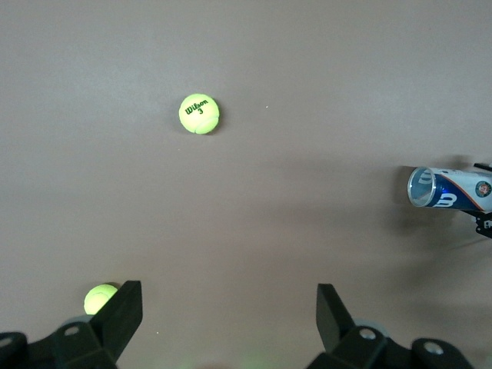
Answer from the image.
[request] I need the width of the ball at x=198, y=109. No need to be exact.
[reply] Approximately 7 cm
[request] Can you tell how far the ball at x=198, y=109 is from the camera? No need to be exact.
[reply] Approximately 49 cm
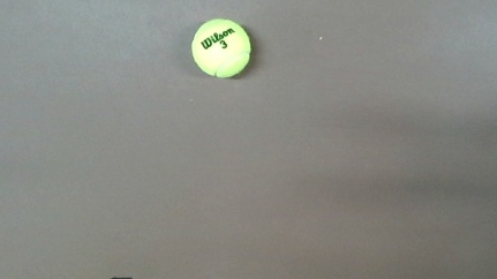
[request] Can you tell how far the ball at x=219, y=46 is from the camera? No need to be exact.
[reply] Approximately 51 cm
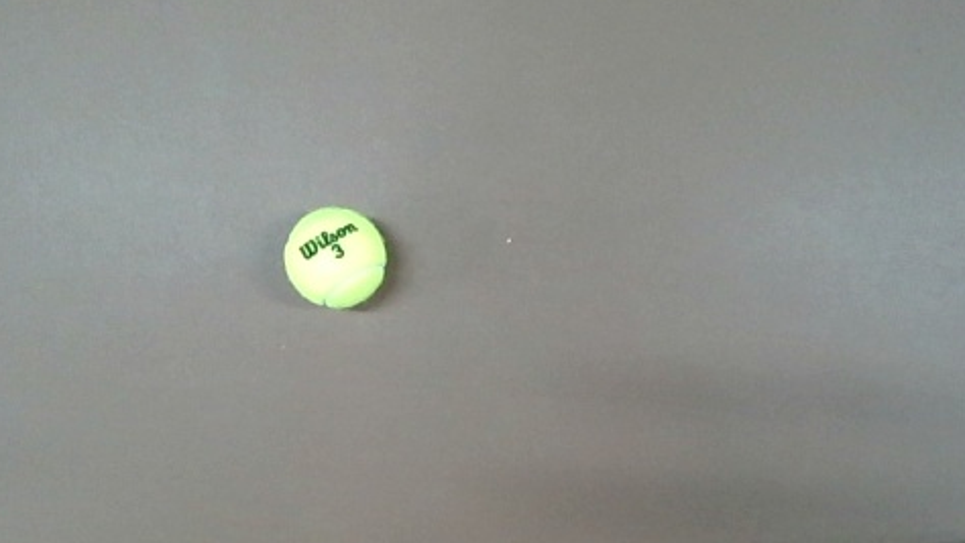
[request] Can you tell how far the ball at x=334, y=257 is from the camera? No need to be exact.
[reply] Approximately 52 cm
